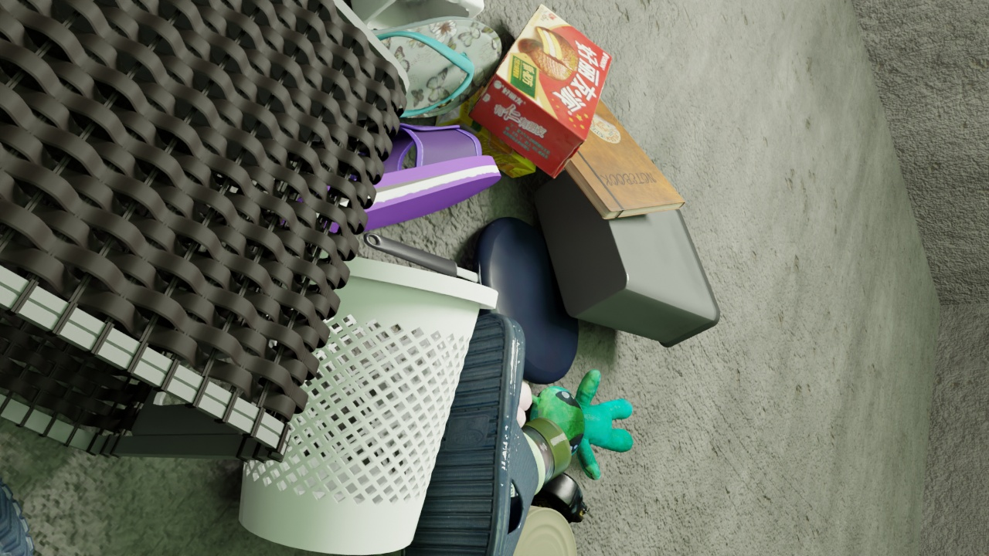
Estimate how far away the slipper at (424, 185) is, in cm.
63.7
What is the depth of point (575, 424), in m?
0.821
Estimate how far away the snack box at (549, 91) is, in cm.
79.6
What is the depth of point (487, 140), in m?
0.785
